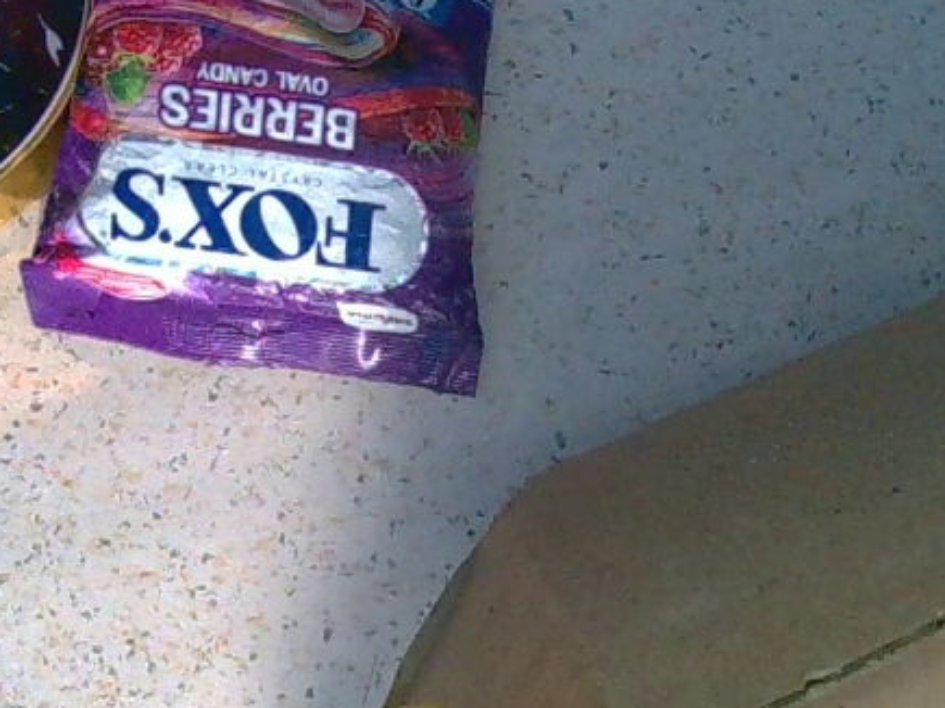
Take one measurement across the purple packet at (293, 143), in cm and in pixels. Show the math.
True span: about 11.4 cm
Endpoints: (71, 126), (474, 158)
Span in the image = sqrt((474 - 71)^2 + (158 - 126)^2) = 404 px
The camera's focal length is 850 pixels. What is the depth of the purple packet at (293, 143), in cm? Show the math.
Distance = focal length * true span / span in the image = 850 * 11.4 / 404 = 24.0 cm
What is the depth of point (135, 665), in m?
0.257
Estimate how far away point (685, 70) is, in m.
0.282
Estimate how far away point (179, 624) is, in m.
0.259
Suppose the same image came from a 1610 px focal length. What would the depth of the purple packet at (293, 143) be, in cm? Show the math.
Distance = focal length * true span / span in the image = 1610 * 11.4 / 404 = 45.4 cm
